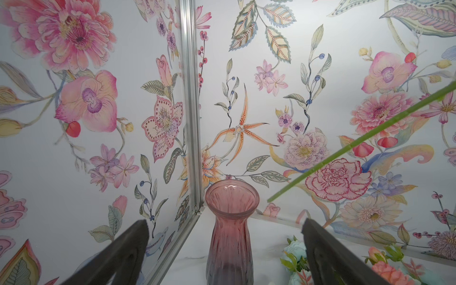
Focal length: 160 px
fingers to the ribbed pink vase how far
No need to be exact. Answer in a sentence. The ribbed pink vase is located 240 millimeters from the end effector's fingertips.
